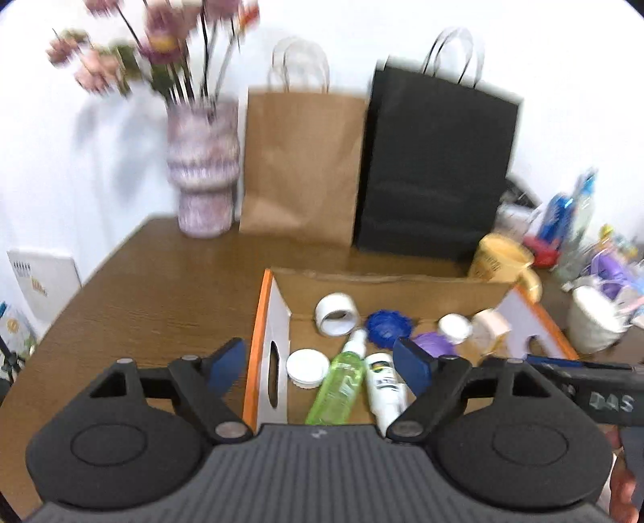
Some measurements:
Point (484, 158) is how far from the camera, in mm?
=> 428 mm
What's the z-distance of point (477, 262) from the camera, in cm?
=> 44.6 cm
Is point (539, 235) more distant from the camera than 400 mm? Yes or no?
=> Yes
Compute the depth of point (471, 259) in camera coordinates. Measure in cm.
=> 52.6 cm
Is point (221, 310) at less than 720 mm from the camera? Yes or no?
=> Yes
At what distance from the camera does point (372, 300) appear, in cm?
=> 35.0 cm
